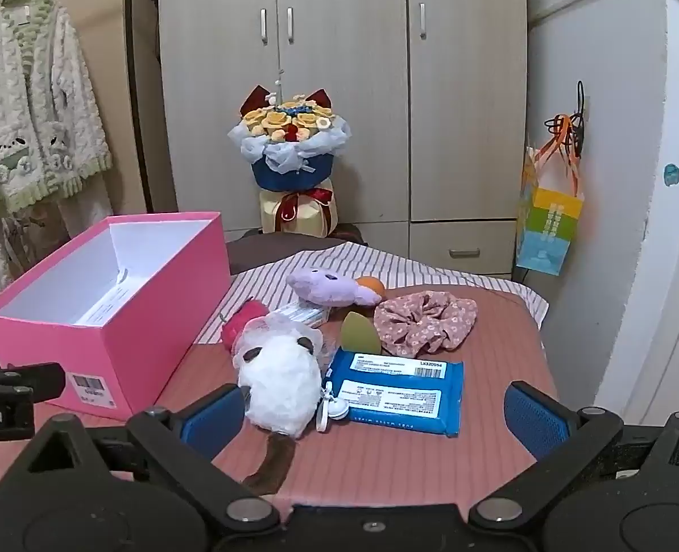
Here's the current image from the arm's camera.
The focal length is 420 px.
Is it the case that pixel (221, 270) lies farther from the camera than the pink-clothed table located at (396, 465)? yes
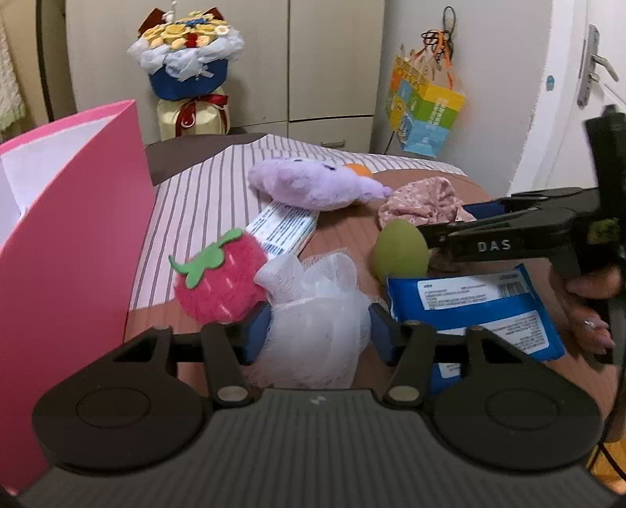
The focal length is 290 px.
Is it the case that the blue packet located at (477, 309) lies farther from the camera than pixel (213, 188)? no
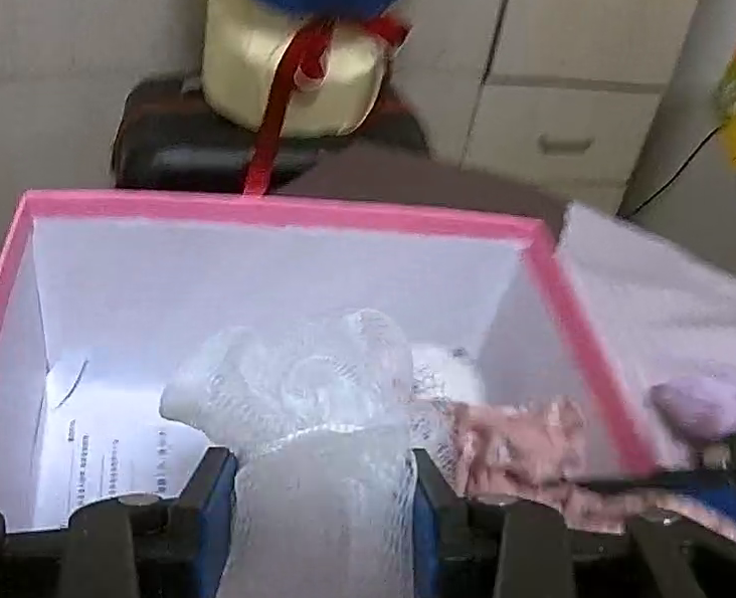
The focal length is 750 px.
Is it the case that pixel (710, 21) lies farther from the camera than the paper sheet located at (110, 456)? yes
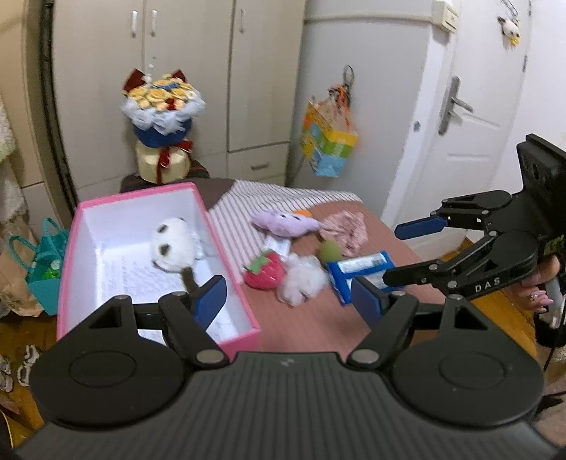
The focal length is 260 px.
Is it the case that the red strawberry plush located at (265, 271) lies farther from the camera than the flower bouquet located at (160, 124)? no
